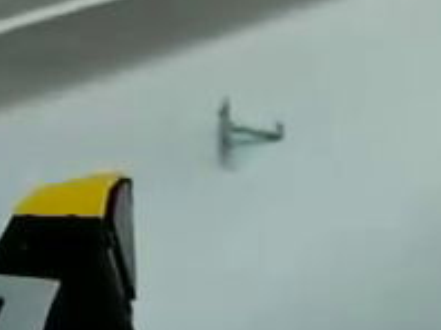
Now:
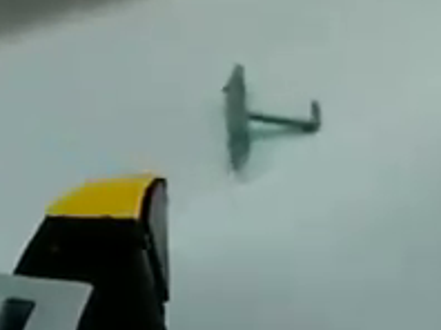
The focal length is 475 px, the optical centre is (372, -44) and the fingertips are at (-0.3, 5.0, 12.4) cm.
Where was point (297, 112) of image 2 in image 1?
[264, 126]
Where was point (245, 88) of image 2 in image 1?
[229, 113]
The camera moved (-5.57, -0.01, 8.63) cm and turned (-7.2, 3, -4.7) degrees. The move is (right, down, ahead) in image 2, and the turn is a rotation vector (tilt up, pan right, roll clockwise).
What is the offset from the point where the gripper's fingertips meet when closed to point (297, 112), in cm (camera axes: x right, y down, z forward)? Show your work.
Same point in image 1: (264, 126)
Lens distortion: too large to triangulate
Depth by eye: about 20.1 cm
Right of the camera: about -3.3 cm
Down from the camera: about 6.9 cm
Offset = (right, down, depth) - fingertips = (-3.3, 6.9, 20.1) - (-0.3, 5.0, 12.4) = (-3.0, 1.9, 7.7) cm
Would the fingertips close on that exact spot? no
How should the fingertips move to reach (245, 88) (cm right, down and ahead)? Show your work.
Same point in image 1: (229, 113)
Lens distortion: too large to triangulate
Depth by eye: about 19.3 cm
Right of the camera: about -5.4 cm
Down from the camera: about 5.7 cm
Offset = (right, down, depth) - fingertips = (-5.4, 5.7, 19.3) - (-0.3, 5.0, 12.4) = (-5.1, 0.7, 6.9) cm
Would the fingertips close on that exact spot? no
